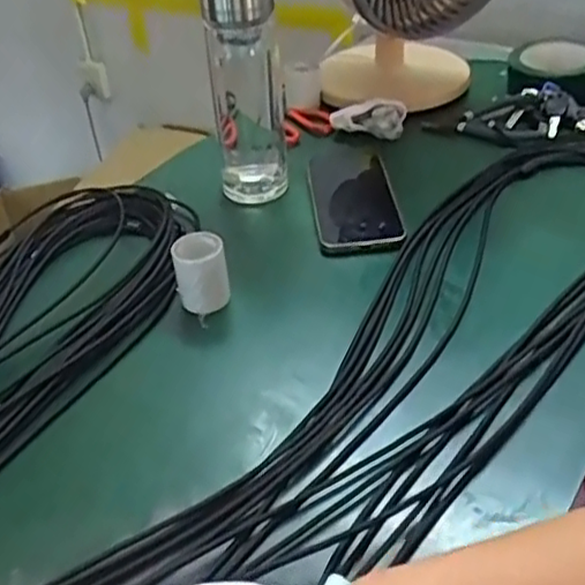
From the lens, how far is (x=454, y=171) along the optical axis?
78.7 cm

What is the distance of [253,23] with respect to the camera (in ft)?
2.034

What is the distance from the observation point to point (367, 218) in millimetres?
636

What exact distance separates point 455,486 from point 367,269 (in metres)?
0.224

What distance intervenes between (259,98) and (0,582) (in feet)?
1.462

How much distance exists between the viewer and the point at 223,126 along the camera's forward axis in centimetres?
67.9

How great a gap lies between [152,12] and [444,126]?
100.3 cm

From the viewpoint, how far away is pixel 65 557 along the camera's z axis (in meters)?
0.408

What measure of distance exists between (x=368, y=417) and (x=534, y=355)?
0.398 feet

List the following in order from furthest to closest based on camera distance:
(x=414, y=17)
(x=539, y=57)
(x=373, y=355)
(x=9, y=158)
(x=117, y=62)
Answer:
1. (x=9, y=158)
2. (x=117, y=62)
3. (x=539, y=57)
4. (x=414, y=17)
5. (x=373, y=355)

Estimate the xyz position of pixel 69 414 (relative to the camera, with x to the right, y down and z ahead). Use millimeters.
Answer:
(-151, 83, 491)

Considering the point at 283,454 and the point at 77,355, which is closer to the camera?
the point at 283,454

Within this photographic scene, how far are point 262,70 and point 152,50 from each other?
1.056 metres

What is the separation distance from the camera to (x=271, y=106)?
673 millimetres

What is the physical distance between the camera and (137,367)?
1.728ft

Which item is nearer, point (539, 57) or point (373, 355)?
point (373, 355)

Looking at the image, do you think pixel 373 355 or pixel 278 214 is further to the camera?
pixel 278 214

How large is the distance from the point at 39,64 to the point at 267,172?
1339mm

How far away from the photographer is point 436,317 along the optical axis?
1.817ft

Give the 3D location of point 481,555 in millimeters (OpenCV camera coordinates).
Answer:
(78, 109, 303)

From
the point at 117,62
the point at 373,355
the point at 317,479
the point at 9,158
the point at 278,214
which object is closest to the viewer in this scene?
the point at 317,479

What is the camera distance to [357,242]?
0.617m

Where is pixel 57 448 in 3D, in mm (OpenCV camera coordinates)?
(-153, 101, 472)
